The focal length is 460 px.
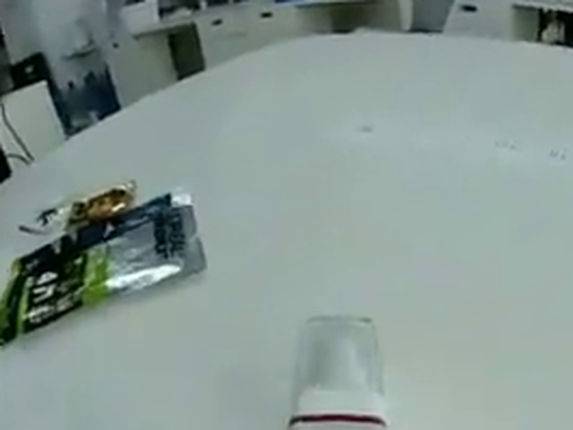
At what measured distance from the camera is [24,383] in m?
0.208

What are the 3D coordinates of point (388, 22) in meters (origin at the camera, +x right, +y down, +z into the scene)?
(0.536, -1.123, 2.414)

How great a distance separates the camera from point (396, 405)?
0.157 meters

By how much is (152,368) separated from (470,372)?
142 mm

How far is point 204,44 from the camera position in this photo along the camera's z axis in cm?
283.7

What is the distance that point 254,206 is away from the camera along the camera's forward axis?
1.039 ft

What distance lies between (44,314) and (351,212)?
20.4 cm

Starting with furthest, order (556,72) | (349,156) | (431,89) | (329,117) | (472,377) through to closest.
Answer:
(556,72)
(431,89)
(329,117)
(349,156)
(472,377)

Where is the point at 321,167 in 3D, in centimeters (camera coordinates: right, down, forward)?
(2.6, -3.7, 35.2)

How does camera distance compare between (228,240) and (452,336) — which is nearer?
(452,336)

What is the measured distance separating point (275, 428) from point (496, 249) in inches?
5.87

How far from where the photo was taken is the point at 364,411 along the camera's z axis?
11.2cm

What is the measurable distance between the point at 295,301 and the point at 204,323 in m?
0.047

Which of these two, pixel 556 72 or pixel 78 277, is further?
pixel 556 72

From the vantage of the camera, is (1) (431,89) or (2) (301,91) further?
(2) (301,91)

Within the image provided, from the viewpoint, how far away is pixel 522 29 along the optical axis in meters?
1.990

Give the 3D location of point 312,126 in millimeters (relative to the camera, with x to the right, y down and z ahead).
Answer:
(24, -87, 439)

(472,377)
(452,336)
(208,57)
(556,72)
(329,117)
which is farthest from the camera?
(208,57)

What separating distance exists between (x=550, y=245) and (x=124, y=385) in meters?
0.232

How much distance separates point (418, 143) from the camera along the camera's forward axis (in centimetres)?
36.4

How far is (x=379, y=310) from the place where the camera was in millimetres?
204

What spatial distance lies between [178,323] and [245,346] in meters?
0.044

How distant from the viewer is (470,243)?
0.769 feet
